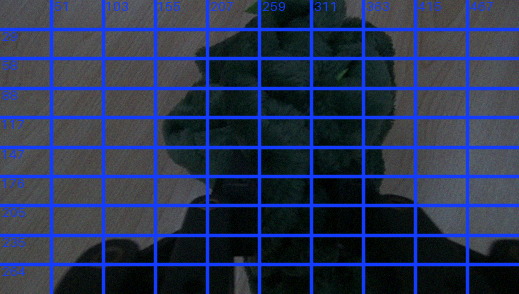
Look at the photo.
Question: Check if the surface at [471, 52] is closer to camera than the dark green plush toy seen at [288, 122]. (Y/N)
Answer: N

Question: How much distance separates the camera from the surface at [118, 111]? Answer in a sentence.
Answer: The range from the camera to the surface at [118, 111] is 0.176 m.

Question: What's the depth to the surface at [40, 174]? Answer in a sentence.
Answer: In this image, the depth of the surface at [40, 174] is roughly 0.172 m.

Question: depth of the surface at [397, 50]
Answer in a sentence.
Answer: From where the picture was taken, the surface at [397, 50] is about 0.172 m away.

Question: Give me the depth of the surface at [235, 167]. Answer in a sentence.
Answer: Looking through the camera, the surface at [235, 167] is about 0.084 m away.

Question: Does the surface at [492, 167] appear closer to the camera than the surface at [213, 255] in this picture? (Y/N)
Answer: N

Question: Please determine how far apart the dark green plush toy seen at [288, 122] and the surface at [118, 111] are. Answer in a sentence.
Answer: The 3D distance between the dark green plush toy seen at [288, 122] and the surface at [118, 111] comes to 0.142 m.

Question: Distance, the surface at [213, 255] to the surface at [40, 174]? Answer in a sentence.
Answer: The surface at [40, 174] lies at a distance from the surface at [213, 255] of about 0.177 m.

